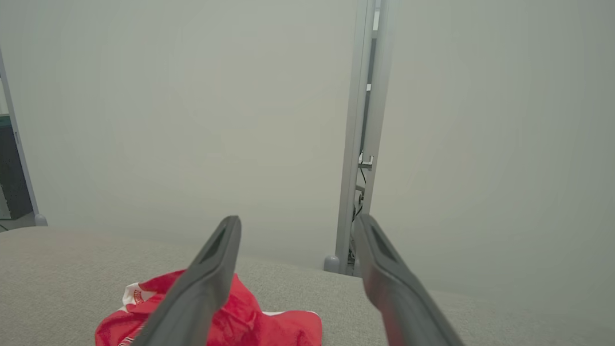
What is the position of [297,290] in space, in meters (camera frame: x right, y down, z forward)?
(-0.013, 0.155, 0.371)

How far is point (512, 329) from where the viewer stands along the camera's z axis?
13.31 inches

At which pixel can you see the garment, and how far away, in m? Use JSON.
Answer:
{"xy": [248, 335], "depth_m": 0.196}

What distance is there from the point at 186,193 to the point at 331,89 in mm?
460

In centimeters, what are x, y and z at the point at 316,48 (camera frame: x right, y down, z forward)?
(1.9, -26.4, 60.3)

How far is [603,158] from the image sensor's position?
1.794 ft

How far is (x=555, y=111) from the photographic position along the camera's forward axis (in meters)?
0.546

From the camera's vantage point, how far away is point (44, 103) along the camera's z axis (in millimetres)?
750

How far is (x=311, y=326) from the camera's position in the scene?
270 mm

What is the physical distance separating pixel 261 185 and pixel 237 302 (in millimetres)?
504

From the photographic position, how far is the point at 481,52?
54.8 centimetres

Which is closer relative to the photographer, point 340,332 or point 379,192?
point 340,332

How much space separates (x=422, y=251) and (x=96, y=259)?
2.122 ft

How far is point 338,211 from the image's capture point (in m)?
0.689

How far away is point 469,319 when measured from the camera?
34.9cm

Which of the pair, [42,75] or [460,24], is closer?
[460,24]

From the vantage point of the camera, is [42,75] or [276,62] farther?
[42,75]

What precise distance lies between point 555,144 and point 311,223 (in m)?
0.528
